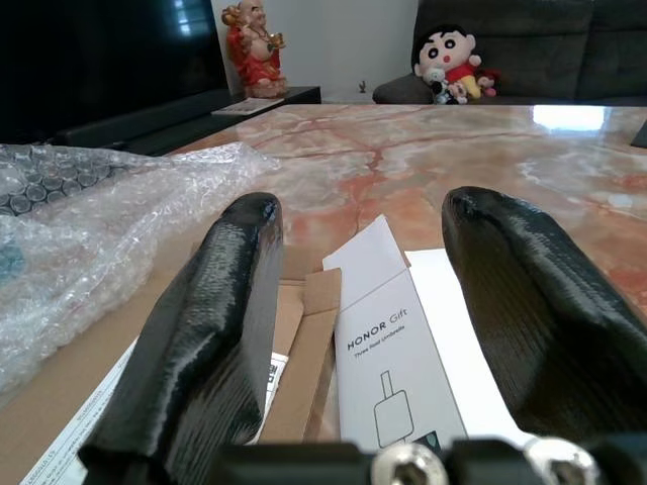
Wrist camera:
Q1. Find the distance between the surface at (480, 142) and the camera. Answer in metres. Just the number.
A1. 0.554

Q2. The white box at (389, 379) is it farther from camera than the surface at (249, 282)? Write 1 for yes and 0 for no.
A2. 1

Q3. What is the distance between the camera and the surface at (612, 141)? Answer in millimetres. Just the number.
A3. 517

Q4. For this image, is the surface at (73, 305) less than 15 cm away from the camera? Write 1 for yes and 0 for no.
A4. 0

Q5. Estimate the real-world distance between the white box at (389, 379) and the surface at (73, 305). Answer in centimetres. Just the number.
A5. 20.3

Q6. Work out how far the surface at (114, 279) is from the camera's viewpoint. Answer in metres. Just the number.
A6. 0.277

